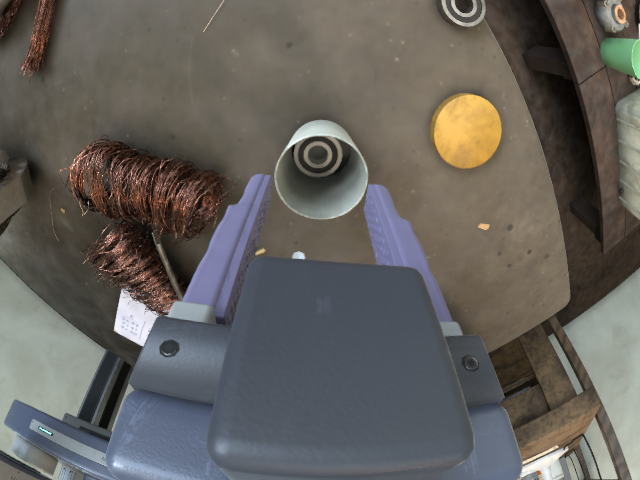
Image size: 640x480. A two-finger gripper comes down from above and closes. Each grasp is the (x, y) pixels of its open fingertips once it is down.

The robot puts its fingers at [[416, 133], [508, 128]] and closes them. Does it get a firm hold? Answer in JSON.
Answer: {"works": true}

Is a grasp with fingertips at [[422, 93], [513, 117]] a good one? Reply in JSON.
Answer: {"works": false, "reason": "slips"}

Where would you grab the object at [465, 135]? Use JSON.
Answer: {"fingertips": [[440, 172], [488, 87]]}

